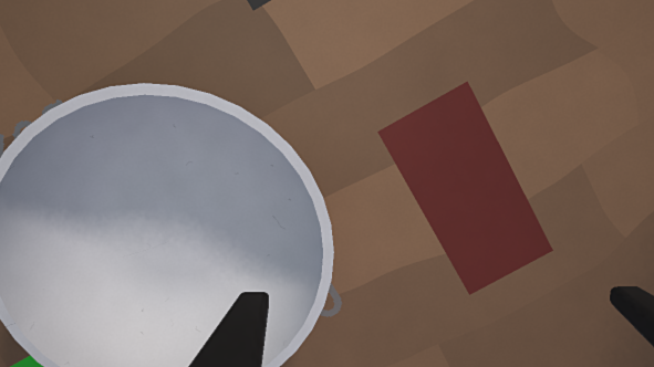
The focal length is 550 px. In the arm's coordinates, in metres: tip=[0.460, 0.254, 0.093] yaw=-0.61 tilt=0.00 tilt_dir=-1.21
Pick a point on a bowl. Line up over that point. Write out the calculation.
Bowl: at (149, 236)
Where the gripper would land: (394, 198)
Error right in the image ≈ -0.081 m
Error up in the image ≈ -0.010 m
Image right, in the arm's axes = (cos(yaw), sin(yaw)) = (cos(-0.61), sin(-0.61)) = (0.820, -0.573)
Image up, in the arm's axes = (-sin(yaw), cos(yaw)) = (0.573, 0.820)
Move = error right · image right + error up · image up = -0.081 · (0.820, -0.573) + (-0.010) · (0.573, 0.820) = (-0.072, 0.038) m
New position = tip + move = (0.460, 0.254) + (-0.072, 0.038) = (0.388, 0.292) m
Length of the move = √((-0.072)² + 0.038²) = 0.081 m
Lined up to begin with (within 0.02 m)? 0.081 ≥ 0.02, so no
